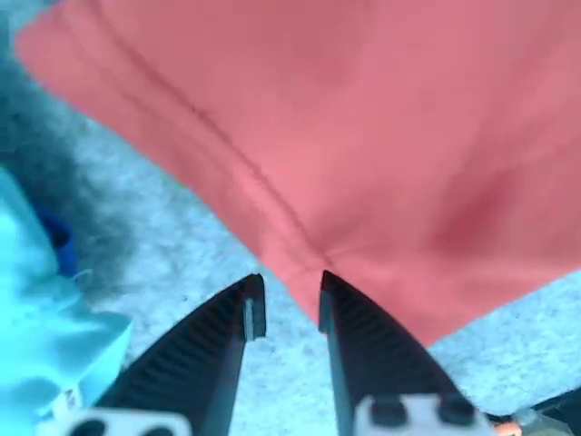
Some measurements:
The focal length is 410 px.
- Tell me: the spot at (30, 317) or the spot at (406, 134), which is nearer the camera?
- the spot at (30, 317)
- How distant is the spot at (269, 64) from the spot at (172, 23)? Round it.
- around 1 inch
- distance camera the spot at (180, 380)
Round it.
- around 3 inches
